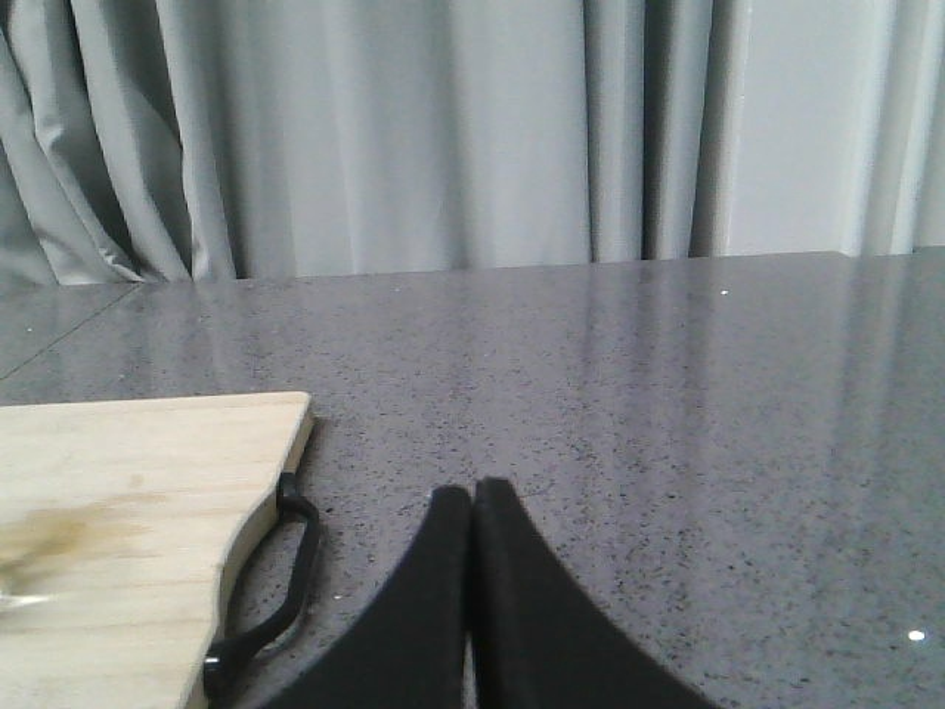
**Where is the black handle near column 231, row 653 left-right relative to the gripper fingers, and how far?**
7.4 centimetres left

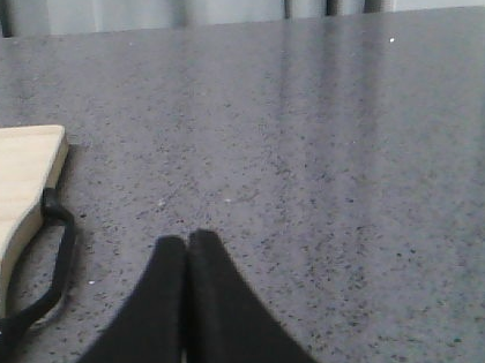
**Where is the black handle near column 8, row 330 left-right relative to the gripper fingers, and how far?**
7.0 centimetres left

